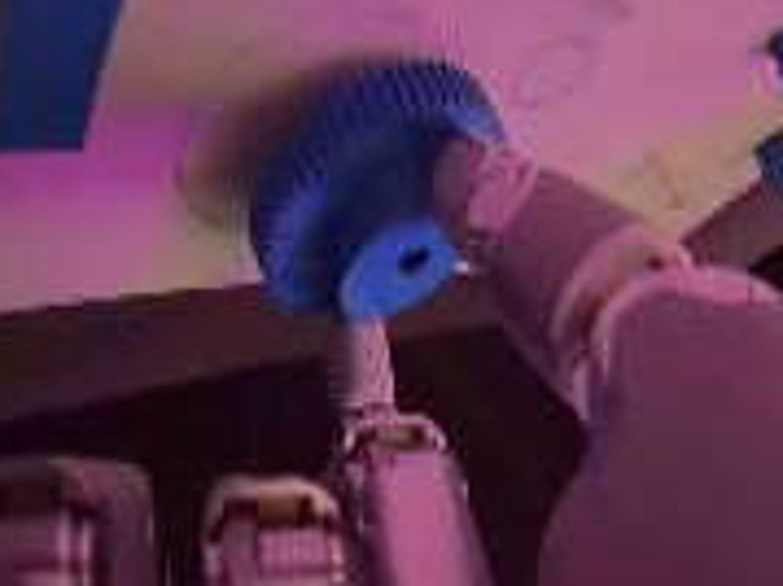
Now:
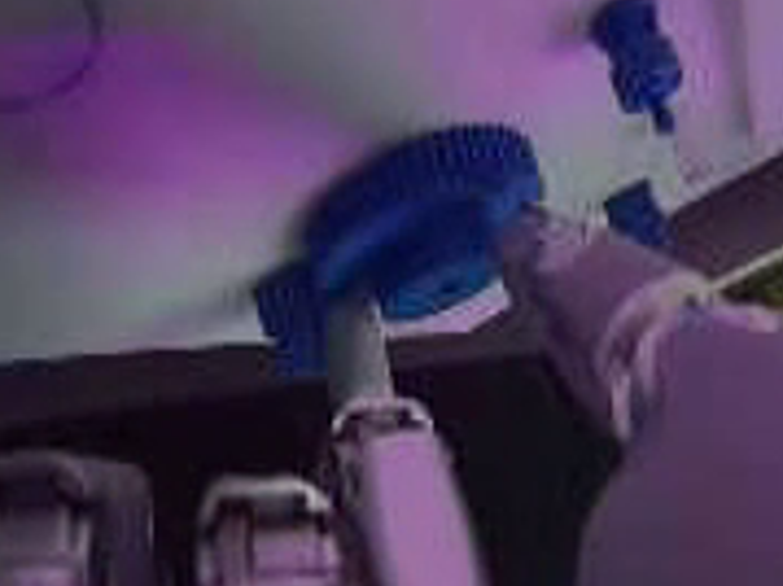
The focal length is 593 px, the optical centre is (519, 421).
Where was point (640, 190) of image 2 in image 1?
[779, 135]
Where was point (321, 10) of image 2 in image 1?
[663, 56]
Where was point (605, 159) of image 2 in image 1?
[754, 116]
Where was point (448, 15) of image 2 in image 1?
[707, 52]
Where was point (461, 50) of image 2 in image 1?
[707, 67]
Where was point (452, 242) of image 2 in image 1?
moved
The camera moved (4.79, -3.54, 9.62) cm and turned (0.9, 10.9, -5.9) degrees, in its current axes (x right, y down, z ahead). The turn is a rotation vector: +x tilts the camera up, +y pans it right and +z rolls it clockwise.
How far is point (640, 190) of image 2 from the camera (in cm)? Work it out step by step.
Match in image 1: (779, 135)
Lens distortion: too large to triangulate
Estimated depth ≈ 20.6 cm
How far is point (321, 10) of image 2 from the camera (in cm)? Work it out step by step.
Match in image 1: (663, 56)
Lens distortion: too large to triangulate
Estimated depth ≈ 7.3 cm
